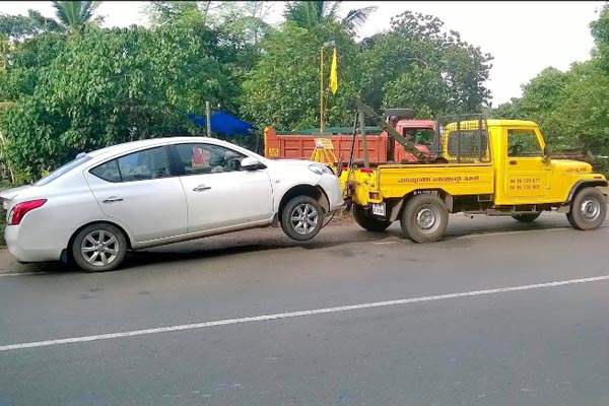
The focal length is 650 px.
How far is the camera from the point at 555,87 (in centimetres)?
3014

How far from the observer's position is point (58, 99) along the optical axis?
53.9 feet

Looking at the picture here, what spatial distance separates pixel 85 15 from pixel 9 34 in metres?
3.07

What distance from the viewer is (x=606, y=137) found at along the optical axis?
20.9m

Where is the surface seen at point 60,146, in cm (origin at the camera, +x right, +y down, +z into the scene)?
(-652, -150, 1745)

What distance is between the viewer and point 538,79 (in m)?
31.5

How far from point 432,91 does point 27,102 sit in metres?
13.3

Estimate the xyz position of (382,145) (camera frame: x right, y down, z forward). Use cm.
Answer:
(180, -133, 1512)

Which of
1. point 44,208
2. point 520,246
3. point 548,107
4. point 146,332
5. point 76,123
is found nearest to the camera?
point 146,332

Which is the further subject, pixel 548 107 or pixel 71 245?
pixel 548 107

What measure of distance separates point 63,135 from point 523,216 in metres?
11.7

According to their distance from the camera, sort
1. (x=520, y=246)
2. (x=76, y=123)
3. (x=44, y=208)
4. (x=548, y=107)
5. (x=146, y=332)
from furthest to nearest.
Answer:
(x=548, y=107) → (x=76, y=123) → (x=520, y=246) → (x=44, y=208) → (x=146, y=332)

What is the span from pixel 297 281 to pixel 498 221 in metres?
6.49

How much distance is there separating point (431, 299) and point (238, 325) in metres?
2.07

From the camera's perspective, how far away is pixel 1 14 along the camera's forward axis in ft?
80.1

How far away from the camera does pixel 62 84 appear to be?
16047 mm

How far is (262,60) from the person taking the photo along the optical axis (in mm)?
22781

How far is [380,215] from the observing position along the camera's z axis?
1034cm

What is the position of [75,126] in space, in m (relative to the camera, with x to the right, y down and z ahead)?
(-6.04, -2.02, 17.23)

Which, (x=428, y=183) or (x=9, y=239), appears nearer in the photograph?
(x=9, y=239)

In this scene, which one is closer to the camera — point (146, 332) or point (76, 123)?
point (146, 332)

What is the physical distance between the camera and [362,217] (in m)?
11.5

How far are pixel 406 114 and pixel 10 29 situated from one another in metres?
17.5
